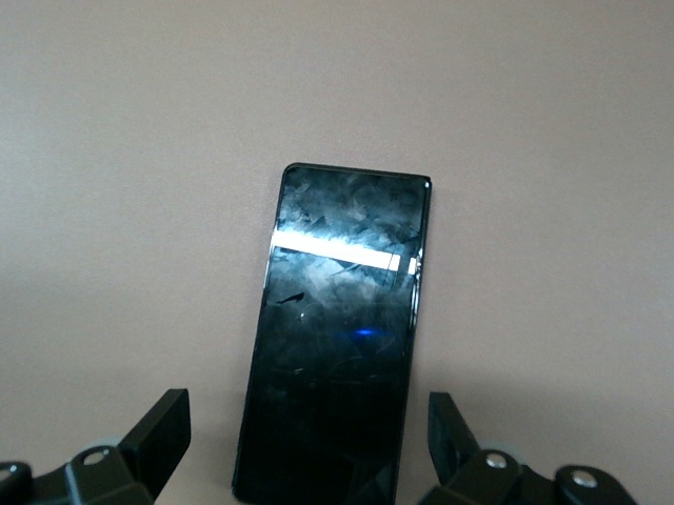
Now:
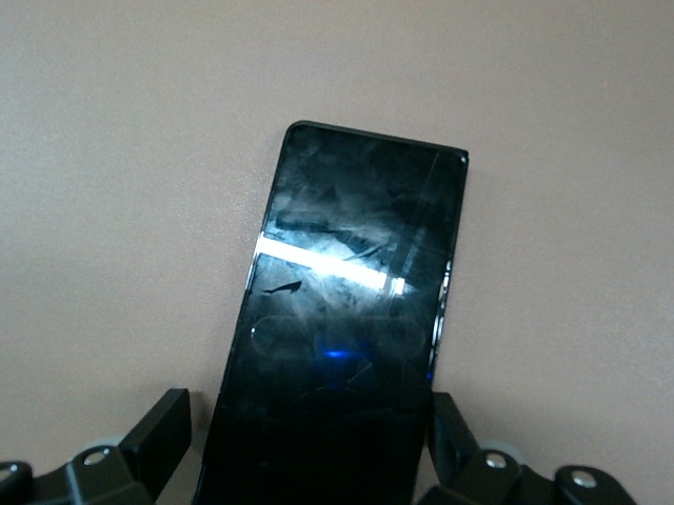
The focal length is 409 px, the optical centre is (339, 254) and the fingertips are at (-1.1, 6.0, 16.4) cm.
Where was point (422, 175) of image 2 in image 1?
[394, 200]
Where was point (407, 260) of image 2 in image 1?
[384, 270]
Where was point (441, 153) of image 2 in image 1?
[408, 180]
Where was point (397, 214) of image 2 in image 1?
[375, 233]
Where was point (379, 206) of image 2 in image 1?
[361, 228]
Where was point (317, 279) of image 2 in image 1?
[316, 290]
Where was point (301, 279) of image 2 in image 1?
[304, 291]
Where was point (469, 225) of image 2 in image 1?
[435, 234]
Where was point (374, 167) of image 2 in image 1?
[355, 197]
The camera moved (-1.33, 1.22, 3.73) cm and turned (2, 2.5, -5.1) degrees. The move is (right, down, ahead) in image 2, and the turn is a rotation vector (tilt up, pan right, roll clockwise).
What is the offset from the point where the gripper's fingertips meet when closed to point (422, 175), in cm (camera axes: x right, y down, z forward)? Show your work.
Same point in image 1: (394, 200)
Lens distortion: small
Without the rotation = (394, 200) rotated by (-2, -2.5, 5.1) degrees = (380, 219)
Parallax in y = 219 - 175 = 44 px
Pixels from centre = 219 - 254 = -35 px
Depth = (focal length * move down - pixels from centre * move ahead) / parallax = (409 * 1.22 - (-35) * 3.73) / 44 = (498.98 - (-130.55)) / 44 = 629.53 / 44 = 14.3 cm
Right of the camera = (x - centre x) * depth / focal length = (422 - 339) * 14.3 / 409 = 2.9 cm
Down from the camera = (y - centre y) * depth / focal length = (175 - 254) * 14.3 / 409 = -2.8 cm
From the fingertips = (right, down, depth) - fingertips = (2.9, -2.8, 14.3) - (-1.1, 6.0, 16.4) = (4.0, -8.8, -2.1) cm
Would the fingertips close on that exact spot? no
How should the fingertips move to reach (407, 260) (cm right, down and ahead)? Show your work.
Same point in image 1: (384, 270)
Lens distortion: small
Without the rotation = (384, 270) rotated by (-2, -2.5, 5.1) degrees = (364, 287)
Parallax in x = 364 - 407 = -43 px
Pixels from centre = 364 - 339 = 25 px
Depth = (focal length * move right - pixels from centre * move ahead) / parallax = (409 * (-1.33) - 25 * 3.73) / (-43) = (-543.97 - 93.25) / (-43) = -637.22 / (-43) = 14.8 cm
Right of the camera = (x - centre x) * depth / focal length = (407 - 339) * 14.8 / 409 = 2.5 cm
Down from the camera = (y - centre y) * depth / focal length = (260 - 254) * 14.8 / 409 = 0.2 cm
From the fingertips = (right, down, depth) - fingertips = (2.5, 0.2, 14.8) - (-1.1, 6.0, 16.4) = (3.6, -5.8, -1.6) cm
Would the fingertips close on that exact spot? no
